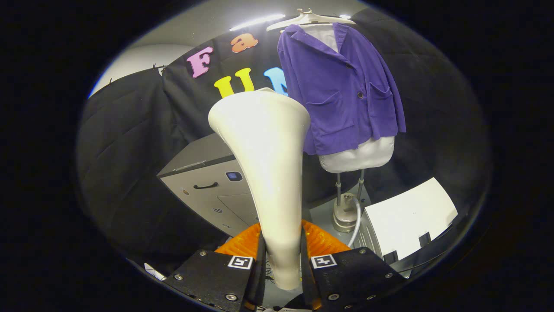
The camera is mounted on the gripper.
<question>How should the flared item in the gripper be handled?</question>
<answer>Grip its narrow end gently and keep it steady.</answer>
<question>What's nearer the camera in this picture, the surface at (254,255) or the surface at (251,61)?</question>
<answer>the surface at (254,255)</answer>
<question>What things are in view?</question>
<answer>A white flared object in a gripper, a jacket on a stand, colourful letters, a grey box-like unit, a white panel and black curtains.</answer>
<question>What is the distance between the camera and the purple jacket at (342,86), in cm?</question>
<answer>35.9 cm</answer>
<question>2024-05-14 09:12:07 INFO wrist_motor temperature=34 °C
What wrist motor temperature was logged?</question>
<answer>34 °C</answer>
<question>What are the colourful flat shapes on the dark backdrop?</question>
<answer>Letters</answer>
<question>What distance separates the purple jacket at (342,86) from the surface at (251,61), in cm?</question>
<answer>79.4 cm</answer>
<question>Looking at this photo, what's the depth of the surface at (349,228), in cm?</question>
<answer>79.6 cm</answer>
